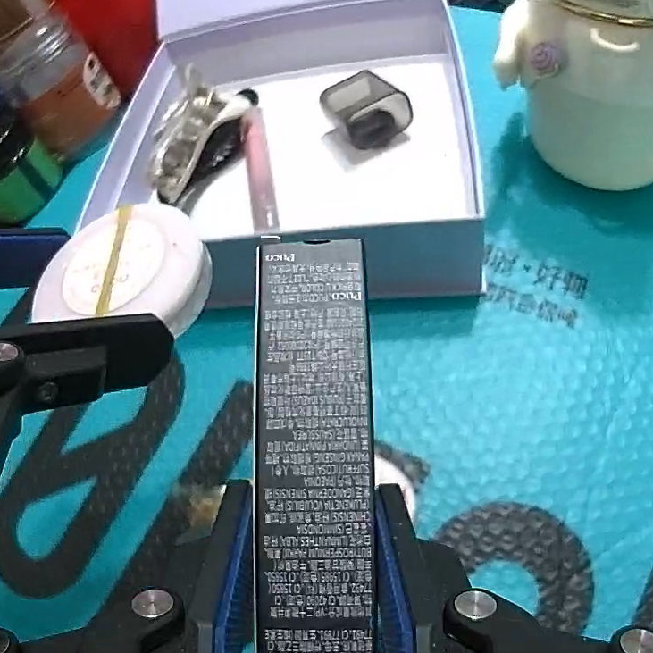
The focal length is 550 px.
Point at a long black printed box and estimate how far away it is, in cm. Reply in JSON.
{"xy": [313, 329], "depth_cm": 12.0}
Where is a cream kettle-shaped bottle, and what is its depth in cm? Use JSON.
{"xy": [600, 38], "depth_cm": 19.1}
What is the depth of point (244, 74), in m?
0.40
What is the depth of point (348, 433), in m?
0.11
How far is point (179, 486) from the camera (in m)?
0.27
